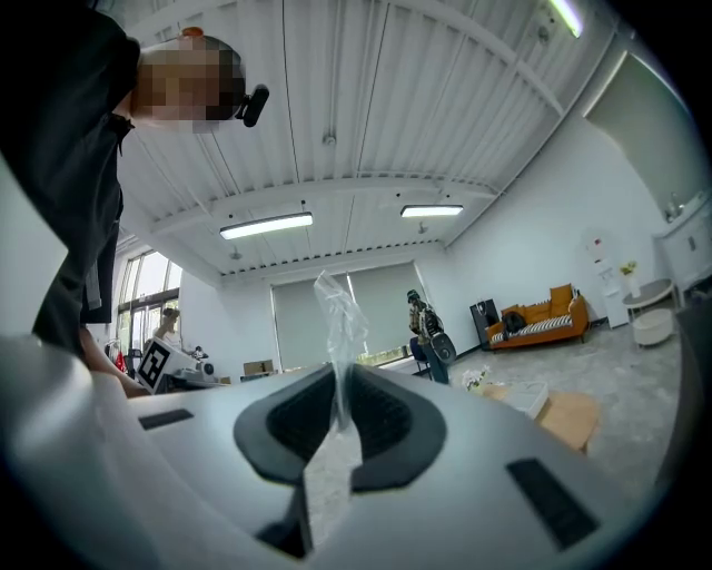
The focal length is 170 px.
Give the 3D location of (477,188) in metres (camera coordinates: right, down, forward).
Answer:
(2.308, -1.695, 2.352)

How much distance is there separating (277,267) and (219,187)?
7.244ft

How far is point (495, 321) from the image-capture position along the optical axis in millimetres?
2965

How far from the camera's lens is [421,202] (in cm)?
267.1

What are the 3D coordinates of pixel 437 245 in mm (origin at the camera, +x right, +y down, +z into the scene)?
(2449, -1039, 4286)

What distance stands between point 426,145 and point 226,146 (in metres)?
2.253

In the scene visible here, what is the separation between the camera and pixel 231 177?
4.877ft

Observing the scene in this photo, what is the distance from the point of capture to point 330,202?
230.5 centimetres

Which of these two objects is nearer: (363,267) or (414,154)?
(414,154)

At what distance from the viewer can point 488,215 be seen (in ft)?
9.274

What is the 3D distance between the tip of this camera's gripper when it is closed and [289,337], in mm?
3680

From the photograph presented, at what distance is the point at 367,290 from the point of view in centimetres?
395.0

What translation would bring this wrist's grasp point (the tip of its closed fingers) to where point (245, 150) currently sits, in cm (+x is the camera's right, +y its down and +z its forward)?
(-104.9, -139.5, 117.3)

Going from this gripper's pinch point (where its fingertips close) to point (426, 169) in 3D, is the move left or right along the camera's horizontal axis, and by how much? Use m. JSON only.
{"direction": "right", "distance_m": 1.111}

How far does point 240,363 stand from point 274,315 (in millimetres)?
1258

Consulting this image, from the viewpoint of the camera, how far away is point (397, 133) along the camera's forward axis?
1.466 metres

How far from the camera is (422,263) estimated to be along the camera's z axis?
4.155 m

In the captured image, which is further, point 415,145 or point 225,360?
point 225,360

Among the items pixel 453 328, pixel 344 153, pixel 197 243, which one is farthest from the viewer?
pixel 453 328

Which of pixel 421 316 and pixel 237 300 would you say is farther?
pixel 237 300

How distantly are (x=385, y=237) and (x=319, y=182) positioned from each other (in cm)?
207.7

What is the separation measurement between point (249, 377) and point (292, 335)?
4.150 feet

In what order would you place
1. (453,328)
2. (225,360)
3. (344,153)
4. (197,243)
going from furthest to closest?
(453,328) → (225,360) → (197,243) → (344,153)

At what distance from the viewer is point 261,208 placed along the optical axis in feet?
6.805

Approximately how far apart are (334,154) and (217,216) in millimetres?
1584

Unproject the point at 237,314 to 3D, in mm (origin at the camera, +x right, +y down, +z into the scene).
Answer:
(-2445, 691, 3256)

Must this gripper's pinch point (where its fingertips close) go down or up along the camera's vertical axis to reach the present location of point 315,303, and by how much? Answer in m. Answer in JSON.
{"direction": "down", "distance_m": 0.402}
